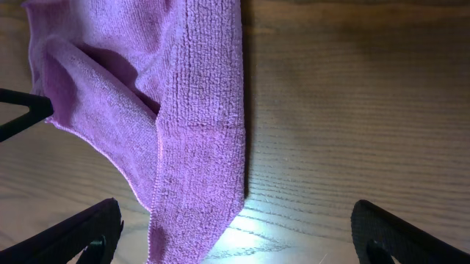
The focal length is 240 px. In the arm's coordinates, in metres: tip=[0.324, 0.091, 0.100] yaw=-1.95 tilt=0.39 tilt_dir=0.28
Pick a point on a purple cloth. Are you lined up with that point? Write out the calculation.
Purple cloth: at (136, 59)
Going straight down, the gripper lands at: (264, 156)
Offset right in the image ≈ -0.116 m
Offset up in the image ≈ 0.082 m
Image right, in the arm's axes = (cos(yaw), sin(yaw)) = (cos(-1.95), sin(-1.95)) = (-0.370, -0.929)
Image up, in the arm's axes = (-sin(yaw), cos(yaw)) = (0.929, -0.370)
Move = offset right * image right + offset up * image up = -0.116 * (-0.370, -0.929) + 0.082 * (0.929, -0.370) = (0.119, 0.077) m
New position = tip + move = (0.324, 0.091) + (0.119, 0.077) = (0.443, 0.168) m
Length of the move = sqrt(0.119^2 + 0.077^2) = 0.142 m
Lined up (within 0.02 m)? 0.142 >= 0.02, so no
